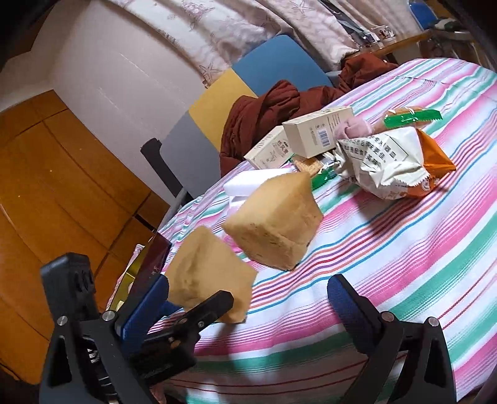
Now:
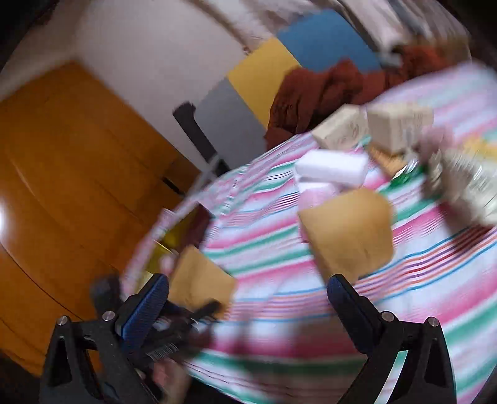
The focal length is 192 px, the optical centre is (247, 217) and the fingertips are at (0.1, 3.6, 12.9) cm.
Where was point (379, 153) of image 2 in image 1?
[302, 162]
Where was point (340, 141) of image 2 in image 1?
[270, 160]
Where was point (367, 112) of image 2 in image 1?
[283, 124]
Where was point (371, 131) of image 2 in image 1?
[289, 142]
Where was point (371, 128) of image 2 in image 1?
[288, 138]
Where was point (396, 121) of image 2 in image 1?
[306, 125]
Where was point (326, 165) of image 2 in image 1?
[252, 183]
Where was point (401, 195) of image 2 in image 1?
[318, 195]
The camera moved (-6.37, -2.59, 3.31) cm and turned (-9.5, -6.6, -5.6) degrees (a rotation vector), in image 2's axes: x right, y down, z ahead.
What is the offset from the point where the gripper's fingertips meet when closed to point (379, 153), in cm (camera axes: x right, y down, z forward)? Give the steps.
Match in image 1: (302, 162)
Lens distortion: too large to triangulate
Depth ≈ 20.7 cm
Right of the camera ≈ 18.3 cm
Down from the camera ≈ -9.0 cm
Offset = (right, down, depth) - fingertips = (18.3, -9.0, 20.7) - (0.1, 3.6, 12.9) = (18.2, -12.6, 7.8) cm
Would the fingertips close on that exact spot? no
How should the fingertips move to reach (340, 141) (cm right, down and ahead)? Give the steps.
Match in image 1: (270, 160)
Lens distortion: too large to triangulate
Depth ≈ 27.0 cm
Right of the camera ≈ 15.3 cm
Down from the camera ≈ -12.6 cm
Offset = (right, down, depth) - fingertips = (15.3, -12.6, 27.0) - (0.1, 3.6, 12.9) = (15.2, -16.2, 14.1) cm
Would the fingertips close on that exact spot? no
